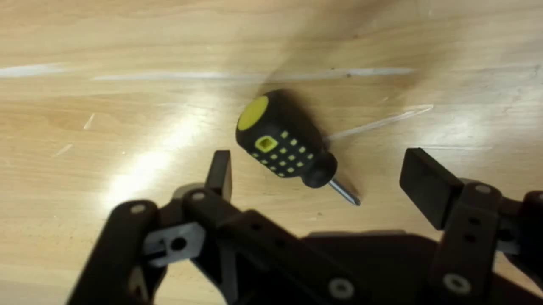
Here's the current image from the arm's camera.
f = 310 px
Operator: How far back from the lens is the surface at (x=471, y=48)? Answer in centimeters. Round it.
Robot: 16 cm
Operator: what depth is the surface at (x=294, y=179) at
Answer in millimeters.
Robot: 234 mm
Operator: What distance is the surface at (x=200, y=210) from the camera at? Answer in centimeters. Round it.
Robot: 10 cm
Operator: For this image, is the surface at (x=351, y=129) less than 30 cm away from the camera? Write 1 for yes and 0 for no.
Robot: 1
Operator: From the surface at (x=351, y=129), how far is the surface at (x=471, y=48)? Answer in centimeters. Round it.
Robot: 7 cm
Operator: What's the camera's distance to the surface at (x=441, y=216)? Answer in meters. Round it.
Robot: 0.12 m
